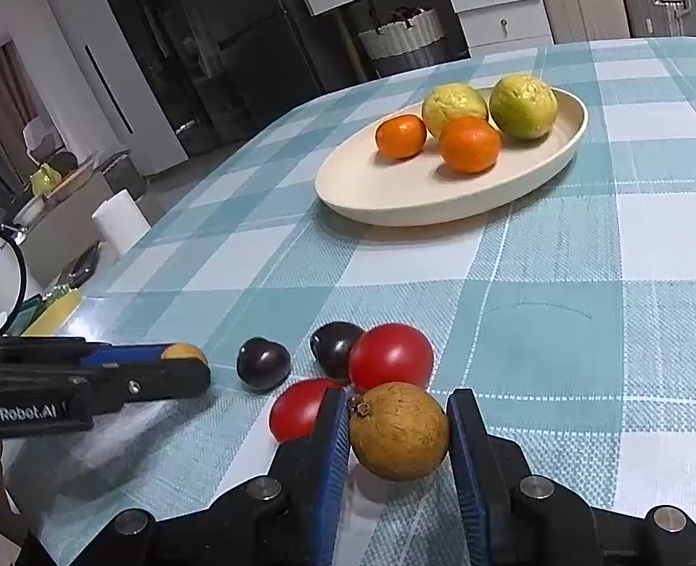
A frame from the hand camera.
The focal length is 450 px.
depth reading for pixel (196, 319) ... 11.6 in
farther item, pixel (565, 304) vs pixel (271, 200) ... Pixel (271, 200)
which farther pixel (152, 350) or pixel (91, 76) ... Pixel (91, 76)
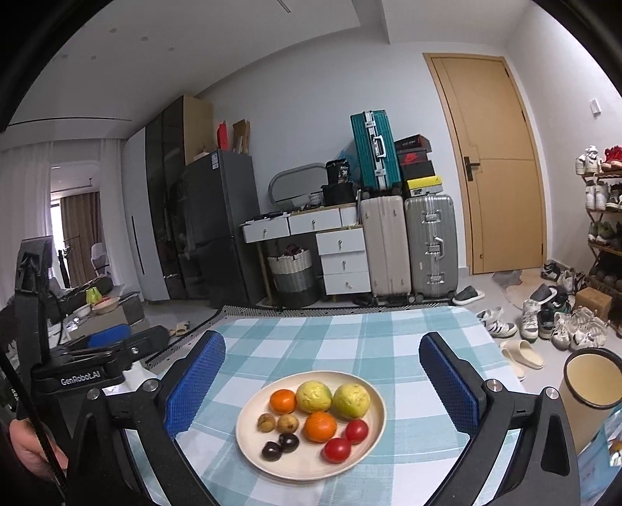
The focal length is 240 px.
depth reading for pixel (516, 278) ... 64.1 in
farther item, pixel (436, 184) vs pixel (334, 103) ... Pixel (334, 103)
which farther pixel (447, 357) or pixel (226, 294) ... Pixel (226, 294)
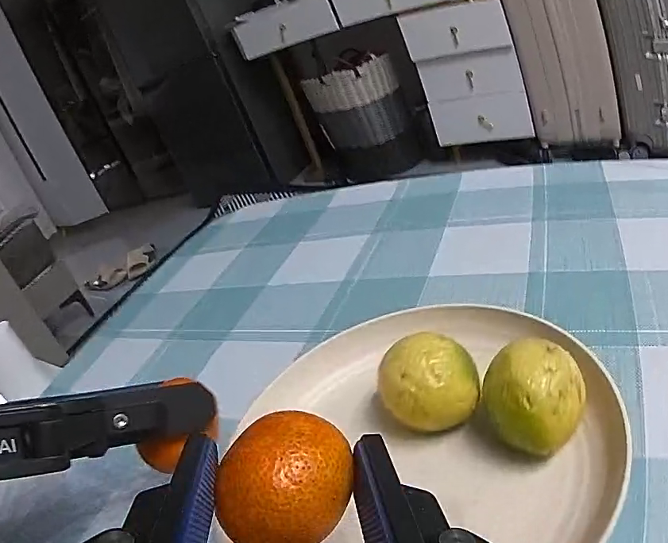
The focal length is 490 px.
depth reading for pixel (59, 78) ... 92.4 in
farther item, pixel (140, 319) vs pixel (383, 152) ... Pixel (383, 152)
which farther pixel (206, 453) or pixel (132, 465) ... Pixel (132, 465)
